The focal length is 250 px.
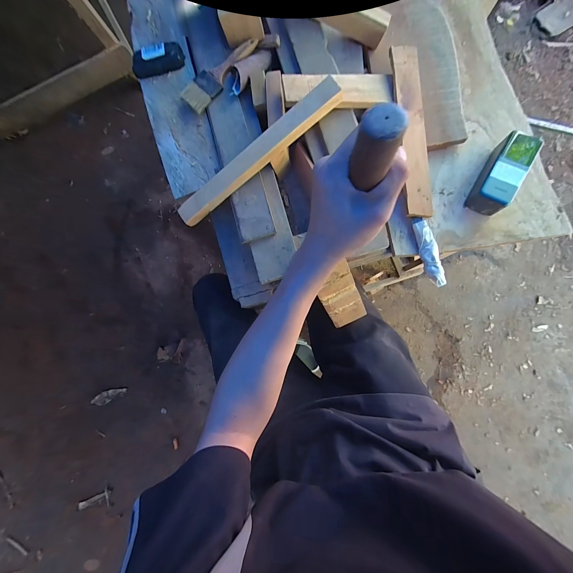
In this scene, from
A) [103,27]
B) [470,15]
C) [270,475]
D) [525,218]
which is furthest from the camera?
[103,27]

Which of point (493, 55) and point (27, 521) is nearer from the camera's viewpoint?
point (493, 55)

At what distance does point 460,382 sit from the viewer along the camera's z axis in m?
1.019

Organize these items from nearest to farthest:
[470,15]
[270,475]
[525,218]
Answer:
1. [270,475]
2. [525,218]
3. [470,15]

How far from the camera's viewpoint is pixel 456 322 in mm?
1054

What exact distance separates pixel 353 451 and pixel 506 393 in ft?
3.316

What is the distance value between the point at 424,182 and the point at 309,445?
1.622 ft

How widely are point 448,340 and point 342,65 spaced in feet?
3.333

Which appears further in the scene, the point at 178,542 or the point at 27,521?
the point at 27,521

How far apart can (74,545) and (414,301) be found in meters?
1.795

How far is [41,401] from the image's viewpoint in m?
1.172

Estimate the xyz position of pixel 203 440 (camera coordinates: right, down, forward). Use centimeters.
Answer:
(-10.0, 18.4, 30.6)

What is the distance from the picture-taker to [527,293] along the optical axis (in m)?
1.027

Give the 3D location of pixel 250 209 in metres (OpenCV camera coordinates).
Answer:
(-0.065, -0.140, 0.468)

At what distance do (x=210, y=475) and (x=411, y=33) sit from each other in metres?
0.805

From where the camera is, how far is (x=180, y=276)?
3.957ft

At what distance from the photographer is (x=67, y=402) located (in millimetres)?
1140

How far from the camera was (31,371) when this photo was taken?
1226 mm

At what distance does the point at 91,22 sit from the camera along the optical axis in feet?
3.273

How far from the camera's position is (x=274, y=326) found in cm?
29.5

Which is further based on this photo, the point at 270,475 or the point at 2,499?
the point at 2,499

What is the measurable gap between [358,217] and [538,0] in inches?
70.43

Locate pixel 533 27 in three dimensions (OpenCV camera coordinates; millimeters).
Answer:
(1071, -1121, 1102)
